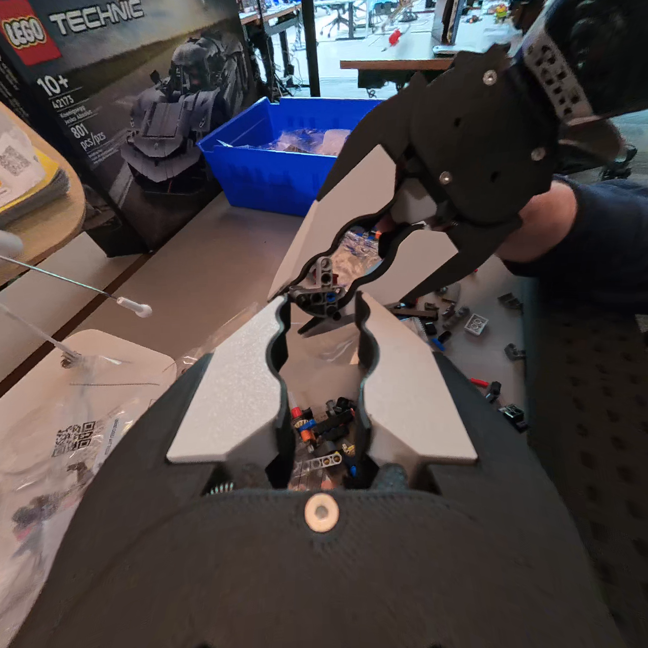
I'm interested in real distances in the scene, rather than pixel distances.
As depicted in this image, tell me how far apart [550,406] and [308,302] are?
0.718 feet

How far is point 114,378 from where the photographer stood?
290 mm

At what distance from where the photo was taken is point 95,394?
11.02 inches

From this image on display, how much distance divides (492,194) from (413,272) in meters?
0.051

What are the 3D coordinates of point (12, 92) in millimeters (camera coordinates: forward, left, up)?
(265, 303, 225)

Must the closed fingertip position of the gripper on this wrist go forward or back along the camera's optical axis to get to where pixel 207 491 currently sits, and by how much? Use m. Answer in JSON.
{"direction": "back", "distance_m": 0.095}

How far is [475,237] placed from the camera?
14.2 cm

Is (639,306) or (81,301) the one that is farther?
(81,301)

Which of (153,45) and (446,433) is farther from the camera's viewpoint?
(153,45)

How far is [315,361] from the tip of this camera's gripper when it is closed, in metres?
0.145

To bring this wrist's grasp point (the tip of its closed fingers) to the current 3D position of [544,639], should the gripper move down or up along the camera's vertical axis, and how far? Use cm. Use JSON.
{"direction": "down", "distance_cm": 5.8}

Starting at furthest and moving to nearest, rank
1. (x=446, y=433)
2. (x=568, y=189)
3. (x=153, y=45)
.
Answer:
(x=153, y=45), (x=568, y=189), (x=446, y=433)

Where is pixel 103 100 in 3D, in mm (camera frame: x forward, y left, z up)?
(318, 258, 261)

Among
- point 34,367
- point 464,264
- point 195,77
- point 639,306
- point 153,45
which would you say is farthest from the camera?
point 195,77

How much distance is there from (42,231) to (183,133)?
33.7 centimetres

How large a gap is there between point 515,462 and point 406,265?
108 mm

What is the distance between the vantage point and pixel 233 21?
449mm

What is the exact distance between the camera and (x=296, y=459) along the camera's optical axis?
0.211m

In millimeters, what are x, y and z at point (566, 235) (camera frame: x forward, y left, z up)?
(236, -211, 77)

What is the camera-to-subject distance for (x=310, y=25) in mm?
1082

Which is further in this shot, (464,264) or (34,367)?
(34,367)

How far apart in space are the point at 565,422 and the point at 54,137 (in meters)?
0.562

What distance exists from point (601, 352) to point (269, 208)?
1.491ft

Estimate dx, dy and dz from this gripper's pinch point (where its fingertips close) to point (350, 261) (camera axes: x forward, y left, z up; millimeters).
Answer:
(196, -33, 64)

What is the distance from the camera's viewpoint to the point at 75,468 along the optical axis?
0.224 metres

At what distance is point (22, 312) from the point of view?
36.8 centimetres

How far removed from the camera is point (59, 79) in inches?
11.02
